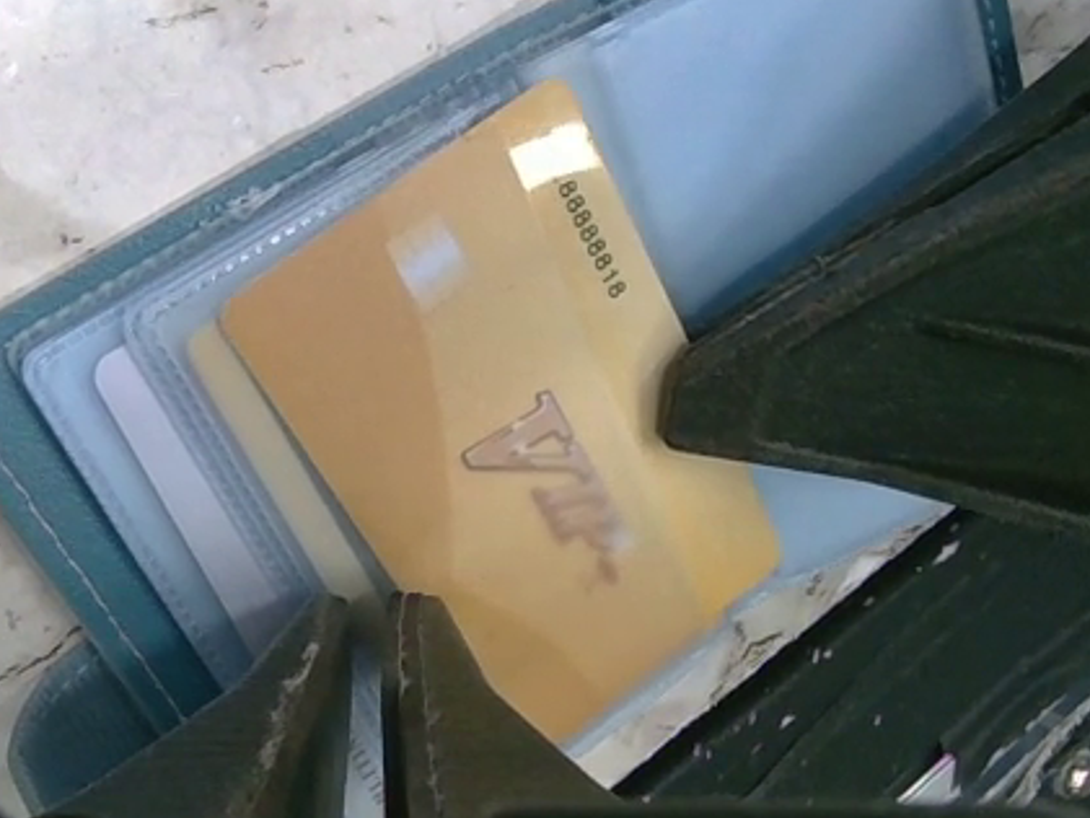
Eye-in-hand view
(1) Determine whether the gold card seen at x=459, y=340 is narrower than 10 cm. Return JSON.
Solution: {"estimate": true}
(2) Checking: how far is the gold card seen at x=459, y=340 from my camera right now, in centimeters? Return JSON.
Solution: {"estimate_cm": 15}
